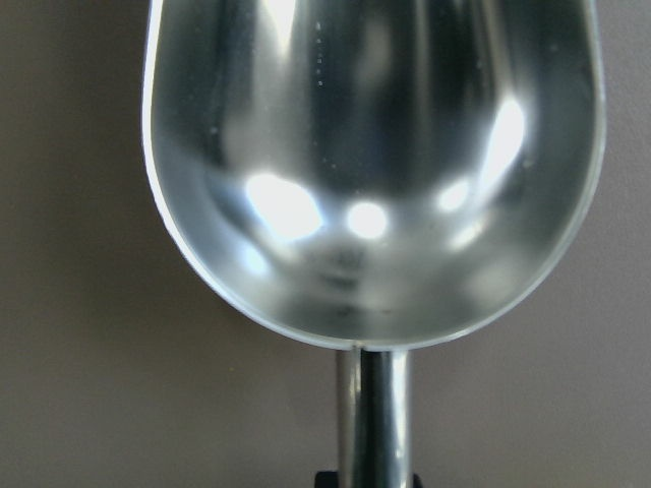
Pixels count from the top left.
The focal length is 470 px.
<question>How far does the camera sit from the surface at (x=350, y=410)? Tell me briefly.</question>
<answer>Approximately 108 millimetres.</answer>
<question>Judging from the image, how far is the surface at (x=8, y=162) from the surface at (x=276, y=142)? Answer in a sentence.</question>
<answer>They're about 86 millimetres apart.</answer>
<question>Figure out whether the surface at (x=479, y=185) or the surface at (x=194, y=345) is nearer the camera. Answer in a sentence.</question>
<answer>The surface at (x=479, y=185) is closer to the camera.</answer>
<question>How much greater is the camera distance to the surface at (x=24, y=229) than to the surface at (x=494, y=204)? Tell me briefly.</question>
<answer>Estimated 26 millimetres.</answer>
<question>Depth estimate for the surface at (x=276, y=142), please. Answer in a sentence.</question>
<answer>I'd estimate 125 millimetres.</answer>
